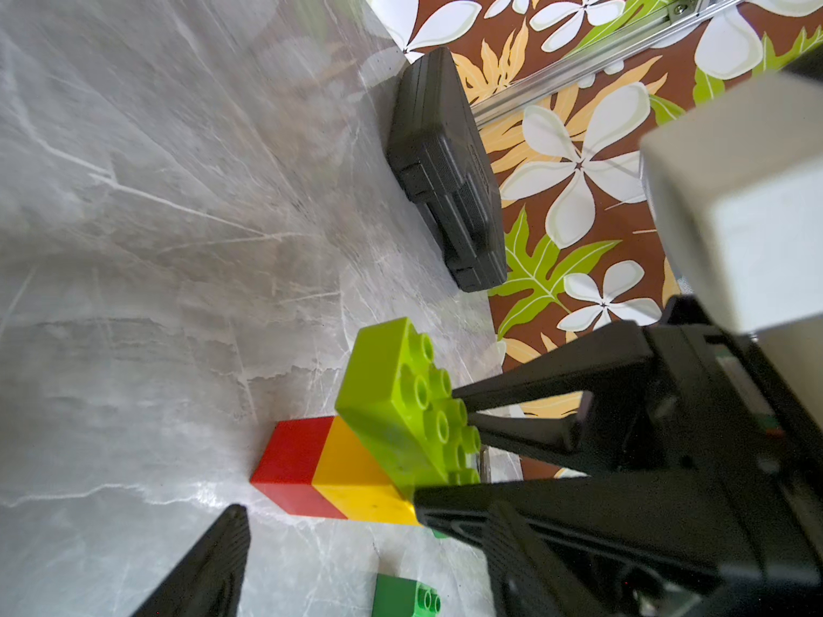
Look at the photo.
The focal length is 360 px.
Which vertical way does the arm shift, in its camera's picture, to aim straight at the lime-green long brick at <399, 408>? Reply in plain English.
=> Up from the camera's view.
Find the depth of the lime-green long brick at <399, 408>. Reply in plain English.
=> The camera is 0.098 m from the lime-green long brick at <399, 408>.
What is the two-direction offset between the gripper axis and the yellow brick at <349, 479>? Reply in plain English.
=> Aligning the claw with the yellow brick at <349, 479> in the gripper's own frame takes 0.006 m to the left and 0.024 m down.
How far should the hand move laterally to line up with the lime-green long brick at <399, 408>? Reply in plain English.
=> 0.009 m to the right, approximately.
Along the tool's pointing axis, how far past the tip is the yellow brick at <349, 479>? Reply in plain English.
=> Estimated 0.035 m.
